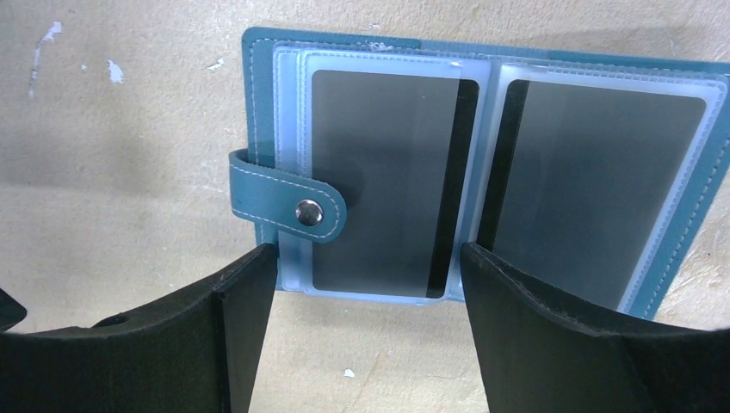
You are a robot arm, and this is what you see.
Q: i need the depth for the spot at pixel [605, 340]
In mm, please.
A: Approximately 57 mm.
Q: Find the distance between the spot at pixel [302, 374] and the camera. In mm, please.
A: Its depth is about 192 mm.
Q: How far away does the spot at pixel [711, 196] sit from the point where this was shot in mm?
A: Depth: 127 mm.
Q: please estimate depth for the spot at pixel [474, 128]
In mm, please.
A: 123 mm, roughly.
Q: how far the spot at pixel [626, 88] from the spot at pixel [302, 374]
In mm, please.
A: ~184 mm
